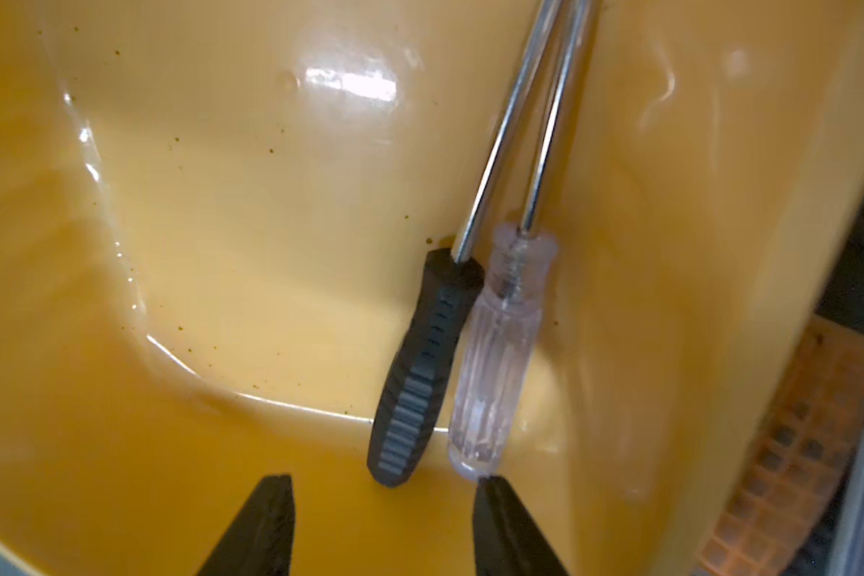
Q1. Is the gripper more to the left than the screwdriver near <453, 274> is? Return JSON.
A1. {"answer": true}

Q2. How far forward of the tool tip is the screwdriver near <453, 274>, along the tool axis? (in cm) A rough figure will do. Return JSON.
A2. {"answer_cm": 4}

